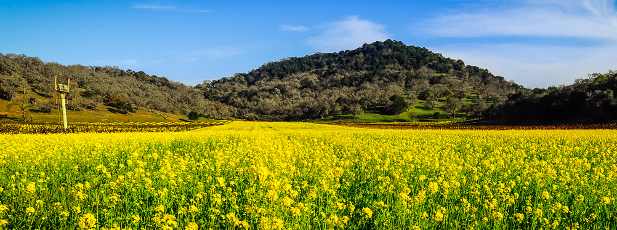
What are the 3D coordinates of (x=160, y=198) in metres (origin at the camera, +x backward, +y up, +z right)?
(-5.73, -1.30, -2.27)

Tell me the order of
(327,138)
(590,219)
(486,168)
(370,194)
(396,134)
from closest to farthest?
(590,219)
(370,194)
(486,168)
(327,138)
(396,134)

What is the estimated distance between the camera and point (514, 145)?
14338 mm

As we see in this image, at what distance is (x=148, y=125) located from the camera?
2407 inches

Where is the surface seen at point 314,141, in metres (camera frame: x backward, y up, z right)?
(-15.60, -1.17, 0.30)

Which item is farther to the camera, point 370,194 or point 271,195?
point 370,194

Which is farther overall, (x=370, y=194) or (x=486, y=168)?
(x=486, y=168)

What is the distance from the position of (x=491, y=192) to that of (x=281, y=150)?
605 cm

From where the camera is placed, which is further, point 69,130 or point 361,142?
point 69,130

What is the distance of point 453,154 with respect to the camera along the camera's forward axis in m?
10.3

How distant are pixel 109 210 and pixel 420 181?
520 centimetres

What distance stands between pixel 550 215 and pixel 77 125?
212 feet

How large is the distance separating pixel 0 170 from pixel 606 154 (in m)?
16.6

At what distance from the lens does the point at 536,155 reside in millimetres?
11372

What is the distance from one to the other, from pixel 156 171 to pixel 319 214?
13.6 feet

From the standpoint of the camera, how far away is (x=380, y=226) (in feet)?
15.5

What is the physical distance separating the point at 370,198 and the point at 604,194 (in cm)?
388

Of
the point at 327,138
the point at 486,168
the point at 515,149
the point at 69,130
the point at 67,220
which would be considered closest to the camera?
the point at 67,220

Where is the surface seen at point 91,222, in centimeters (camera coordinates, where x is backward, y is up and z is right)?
(-375, -108, -215)

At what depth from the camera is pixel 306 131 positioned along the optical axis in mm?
26542

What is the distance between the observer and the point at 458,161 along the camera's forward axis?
8.88 meters

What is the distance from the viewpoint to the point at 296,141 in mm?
15788

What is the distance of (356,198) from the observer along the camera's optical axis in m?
5.97
